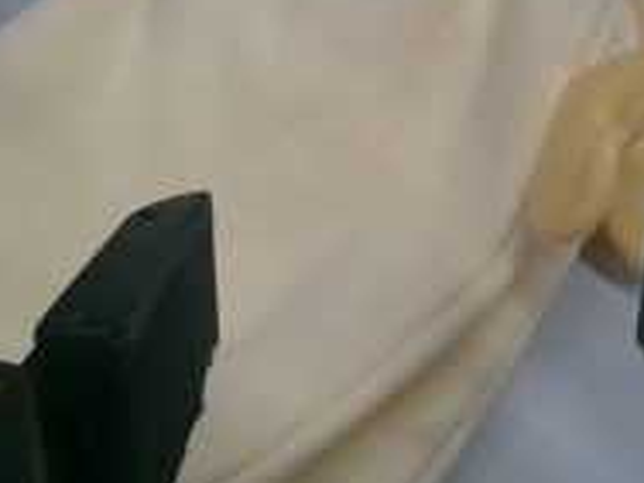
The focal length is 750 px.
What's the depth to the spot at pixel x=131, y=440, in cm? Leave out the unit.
7.0

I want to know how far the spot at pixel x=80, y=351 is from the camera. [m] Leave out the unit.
0.068

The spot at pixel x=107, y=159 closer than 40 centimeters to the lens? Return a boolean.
true

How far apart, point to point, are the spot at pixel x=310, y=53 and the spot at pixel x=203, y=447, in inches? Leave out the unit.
3.7

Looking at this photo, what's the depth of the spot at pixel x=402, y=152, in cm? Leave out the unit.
17.0

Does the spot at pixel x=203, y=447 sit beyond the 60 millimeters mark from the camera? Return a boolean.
true

